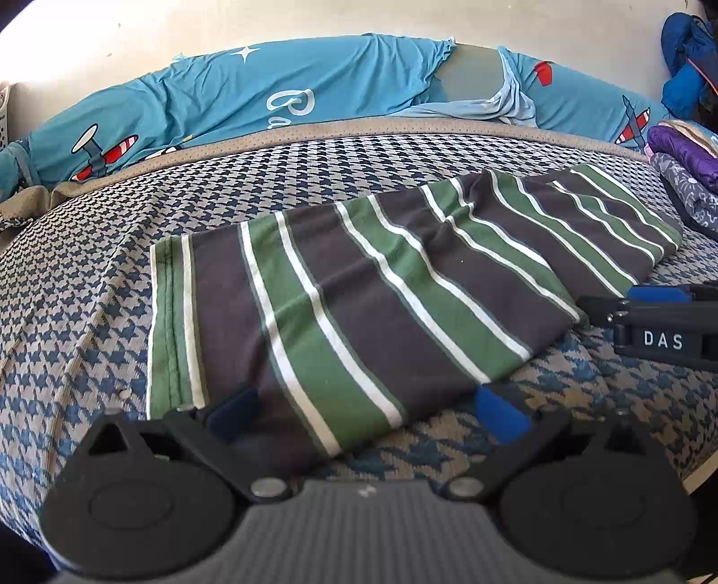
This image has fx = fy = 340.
Compared with point (x=177, y=204), is the bed at pixel (x=90, y=279) closer to the camera?
Yes.
How far from the camera would you say point (x=160, y=547) is?
From the lens, point (x=160, y=547) is about 3.9 cm away.
What's the z-distance of point (x=481, y=338) from the camera?
Relative to the camera, point (x=481, y=338) sits at a depth of 17.0 cm.
